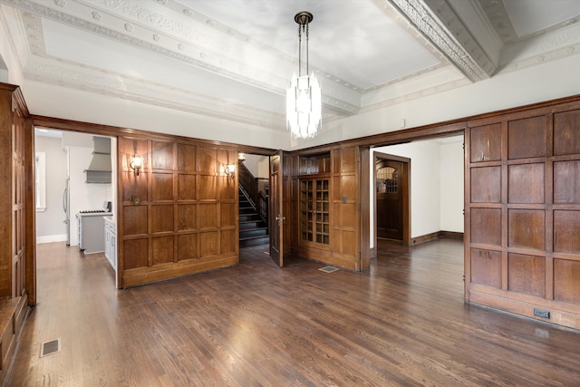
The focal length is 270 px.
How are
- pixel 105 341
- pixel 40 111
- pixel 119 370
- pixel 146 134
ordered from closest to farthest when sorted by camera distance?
pixel 119 370 → pixel 105 341 → pixel 40 111 → pixel 146 134

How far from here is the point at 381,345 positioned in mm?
2578

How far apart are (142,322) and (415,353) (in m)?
2.92

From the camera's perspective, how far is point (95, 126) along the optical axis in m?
3.95

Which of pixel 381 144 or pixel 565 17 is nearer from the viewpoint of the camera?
pixel 565 17

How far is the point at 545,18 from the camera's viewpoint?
278cm

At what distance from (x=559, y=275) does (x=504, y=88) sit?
90.0 inches

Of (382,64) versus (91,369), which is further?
(382,64)

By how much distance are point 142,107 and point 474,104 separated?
499 cm

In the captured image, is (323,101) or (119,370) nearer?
(119,370)

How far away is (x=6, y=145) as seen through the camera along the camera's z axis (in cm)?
257

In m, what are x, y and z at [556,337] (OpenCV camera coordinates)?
(2.71, 1.46, 2.71)

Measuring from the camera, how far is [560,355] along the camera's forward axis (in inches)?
94.7

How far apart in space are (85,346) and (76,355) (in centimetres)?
14

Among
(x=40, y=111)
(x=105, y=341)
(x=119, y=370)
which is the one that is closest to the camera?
(x=119, y=370)

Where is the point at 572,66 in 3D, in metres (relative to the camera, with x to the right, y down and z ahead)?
(3.10, -1.39, 2.93)

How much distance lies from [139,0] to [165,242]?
354 centimetres

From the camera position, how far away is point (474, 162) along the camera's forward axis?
11.6 ft

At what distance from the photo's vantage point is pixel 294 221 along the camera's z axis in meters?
6.39

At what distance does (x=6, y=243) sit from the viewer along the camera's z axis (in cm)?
260

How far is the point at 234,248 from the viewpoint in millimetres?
5520

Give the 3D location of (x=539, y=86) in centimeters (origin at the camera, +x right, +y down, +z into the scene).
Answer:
(293, -125, 313)

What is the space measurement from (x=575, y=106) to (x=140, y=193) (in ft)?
19.0
